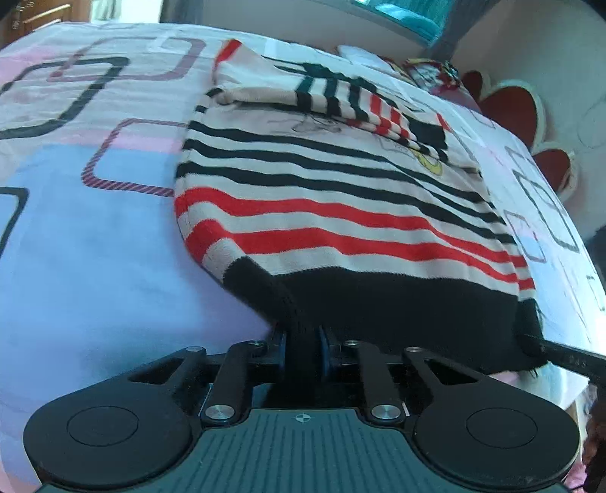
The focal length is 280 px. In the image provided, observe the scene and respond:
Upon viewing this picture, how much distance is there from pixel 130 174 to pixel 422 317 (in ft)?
0.84

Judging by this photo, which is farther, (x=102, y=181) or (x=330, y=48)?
(x=330, y=48)

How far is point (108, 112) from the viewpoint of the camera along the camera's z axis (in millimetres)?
227

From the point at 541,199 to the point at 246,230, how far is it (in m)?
0.84

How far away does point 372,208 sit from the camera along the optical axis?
0.823 ft

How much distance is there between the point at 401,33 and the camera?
154.4 cm

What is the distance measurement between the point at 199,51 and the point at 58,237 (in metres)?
0.44

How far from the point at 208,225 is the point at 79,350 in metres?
0.11

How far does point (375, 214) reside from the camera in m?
0.25

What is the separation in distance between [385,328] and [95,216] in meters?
0.22

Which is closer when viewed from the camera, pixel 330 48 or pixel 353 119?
pixel 353 119

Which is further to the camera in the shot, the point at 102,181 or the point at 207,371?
the point at 102,181

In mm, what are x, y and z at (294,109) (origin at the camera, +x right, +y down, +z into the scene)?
(-10, -190, 317)

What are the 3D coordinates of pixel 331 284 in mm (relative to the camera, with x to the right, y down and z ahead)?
(19, 15, 189)

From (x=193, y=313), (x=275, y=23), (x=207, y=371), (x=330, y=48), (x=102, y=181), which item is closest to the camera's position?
(x=207, y=371)

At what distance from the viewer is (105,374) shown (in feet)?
0.38

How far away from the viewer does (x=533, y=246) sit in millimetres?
383

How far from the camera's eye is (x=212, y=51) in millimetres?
396

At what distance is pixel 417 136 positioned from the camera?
0.39m

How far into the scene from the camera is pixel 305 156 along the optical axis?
0.27 m

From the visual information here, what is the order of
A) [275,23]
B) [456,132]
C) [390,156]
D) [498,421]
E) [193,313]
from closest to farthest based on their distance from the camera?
[498,421], [193,313], [390,156], [456,132], [275,23]

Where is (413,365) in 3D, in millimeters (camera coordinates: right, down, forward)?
(36, 33, 83)

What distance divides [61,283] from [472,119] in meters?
1.01
